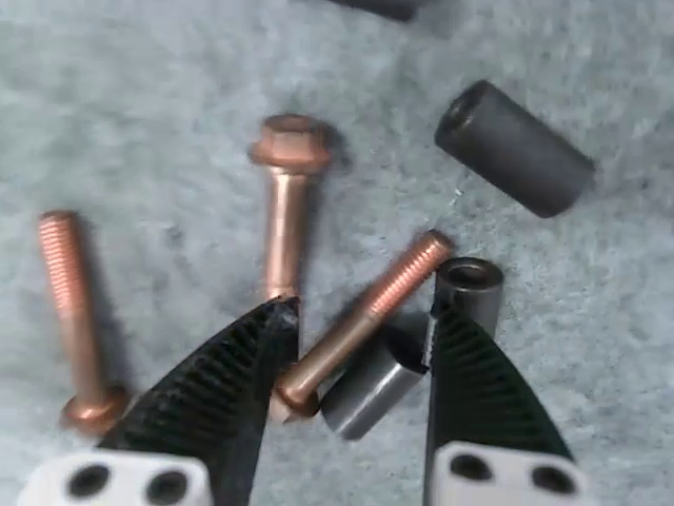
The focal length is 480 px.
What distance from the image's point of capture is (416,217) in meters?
0.133

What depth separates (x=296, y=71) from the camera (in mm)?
119

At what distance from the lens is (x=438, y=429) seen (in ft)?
0.283

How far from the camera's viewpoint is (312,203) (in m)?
0.134

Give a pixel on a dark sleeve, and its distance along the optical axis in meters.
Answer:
[516, 148], 0.109 meters

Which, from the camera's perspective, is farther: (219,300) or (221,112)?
(219,300)

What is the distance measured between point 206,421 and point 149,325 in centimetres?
7.9

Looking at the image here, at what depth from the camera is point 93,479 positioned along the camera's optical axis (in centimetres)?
7.4

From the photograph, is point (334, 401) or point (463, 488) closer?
point (463, 488)

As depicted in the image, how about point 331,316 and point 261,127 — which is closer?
point 261,127

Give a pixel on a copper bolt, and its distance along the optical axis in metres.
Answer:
[363,310], 0.140 metres

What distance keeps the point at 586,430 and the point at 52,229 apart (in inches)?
7.12

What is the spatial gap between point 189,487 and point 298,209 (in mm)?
73

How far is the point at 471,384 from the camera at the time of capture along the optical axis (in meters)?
0.095

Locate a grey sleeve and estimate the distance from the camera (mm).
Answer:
(369, 393), 144 mm

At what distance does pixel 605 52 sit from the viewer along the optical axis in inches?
4.39

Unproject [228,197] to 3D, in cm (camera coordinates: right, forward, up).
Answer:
(-3.0, 13.6, 1.3)

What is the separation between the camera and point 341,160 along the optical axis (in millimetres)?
128

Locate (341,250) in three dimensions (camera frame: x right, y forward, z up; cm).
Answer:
(0.3, 14.0, -0.2)

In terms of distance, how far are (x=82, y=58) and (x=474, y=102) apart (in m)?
0.099
